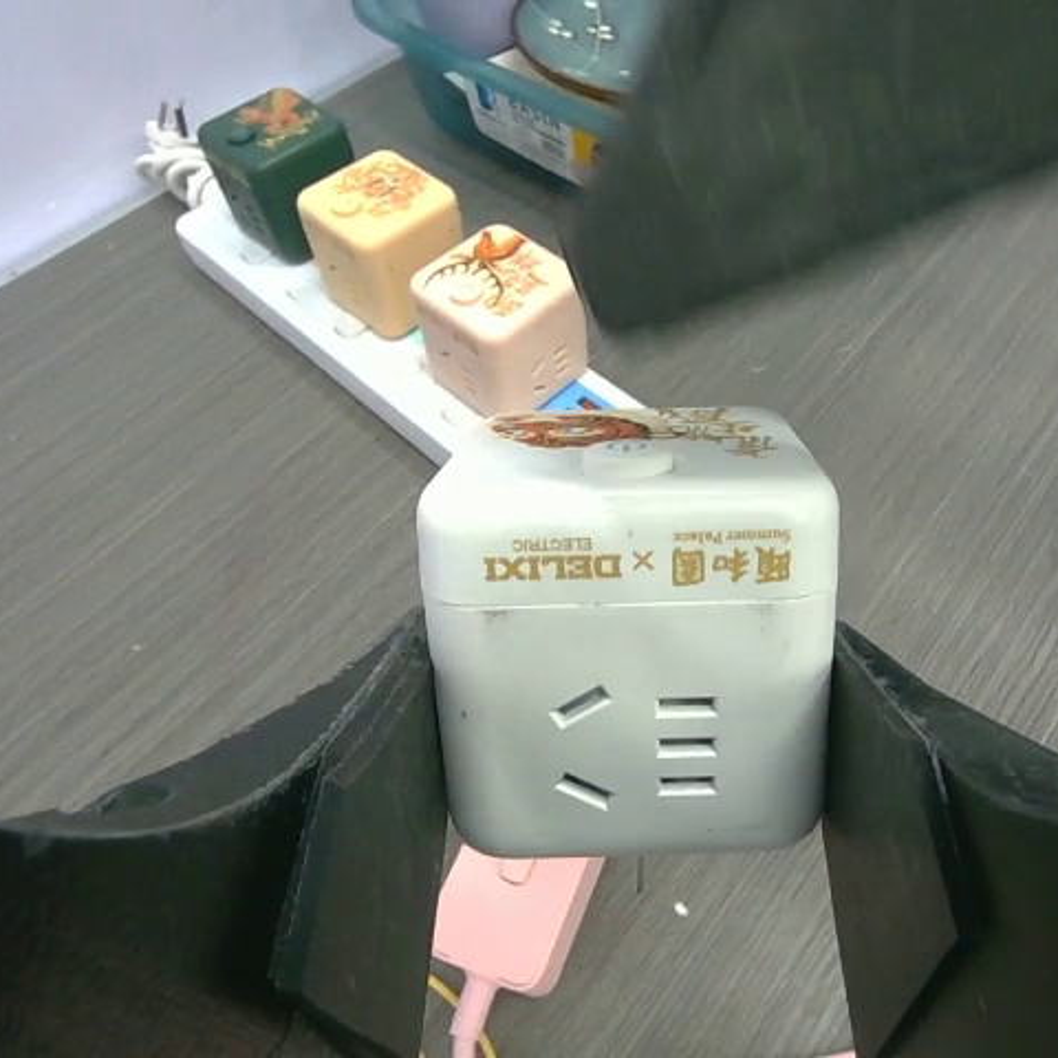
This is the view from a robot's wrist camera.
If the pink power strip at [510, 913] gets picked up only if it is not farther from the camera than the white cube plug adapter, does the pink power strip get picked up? No.
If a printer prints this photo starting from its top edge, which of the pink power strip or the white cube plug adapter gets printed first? The white cube plug adapter.
